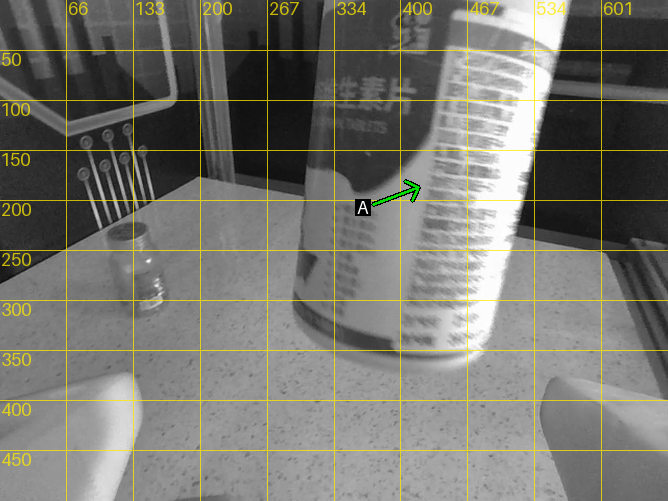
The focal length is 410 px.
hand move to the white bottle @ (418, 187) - Right 1.4 cm; up 4.9 cm; forward 0.4 cm.
